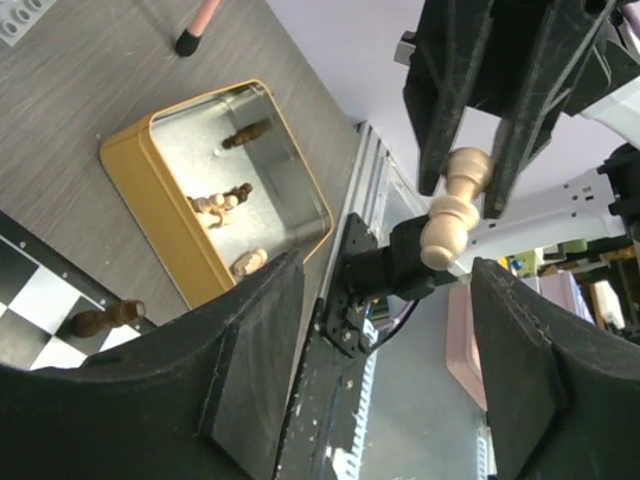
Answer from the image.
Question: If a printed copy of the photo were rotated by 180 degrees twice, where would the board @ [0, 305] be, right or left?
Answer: left

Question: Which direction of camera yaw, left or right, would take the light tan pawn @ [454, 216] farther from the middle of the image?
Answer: left

